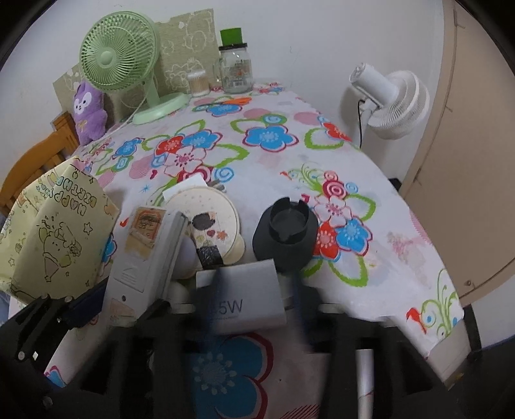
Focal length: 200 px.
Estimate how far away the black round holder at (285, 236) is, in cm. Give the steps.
Physical size ≈ 5.3 cm
Edge pixels: (256, 228), (315, 242)
Size in the image = √((315 - 256)² + (242 - 228)²) = 61 px
Distance from the camera = focal length · physical size / size in the image = 200 · 5.3 / 61 = 17.4 cm
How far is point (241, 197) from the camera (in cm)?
20.6
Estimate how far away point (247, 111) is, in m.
0.35
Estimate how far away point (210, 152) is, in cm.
26.4
